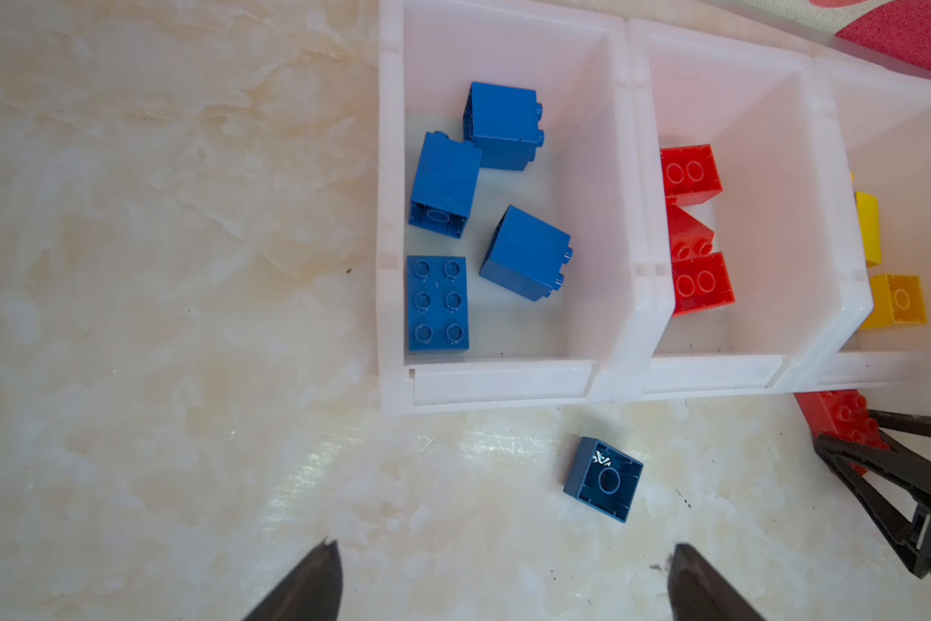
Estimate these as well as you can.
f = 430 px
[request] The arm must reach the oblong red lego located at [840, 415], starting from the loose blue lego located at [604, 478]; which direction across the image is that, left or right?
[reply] right
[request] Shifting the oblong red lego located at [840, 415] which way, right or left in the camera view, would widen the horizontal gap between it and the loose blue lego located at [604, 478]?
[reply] right
